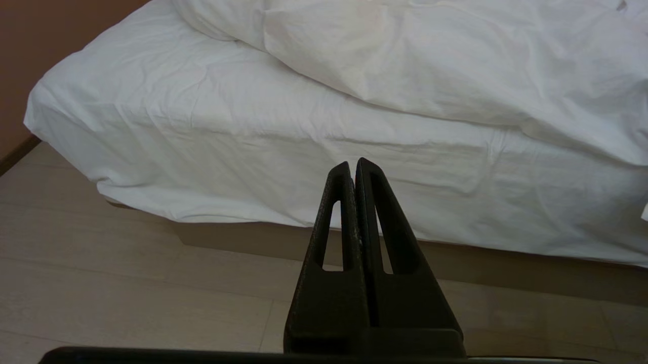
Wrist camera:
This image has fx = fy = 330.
(1) which is nearer, the spot at (x=614, y=35) or the spot at (x=521, y=305)
Solution: Should be the spot at (x=614, y=35).
(2) please estimate depth for the spot at (x=215, y=201)
Report lengths in millimetres.
Solution: Somewhere near 730 mm.
(3) how far away is the spot at (x=618, y=106) from the camera in this shot
Report lengths in millimetres.
Solution: I'd estimate 472 mm.
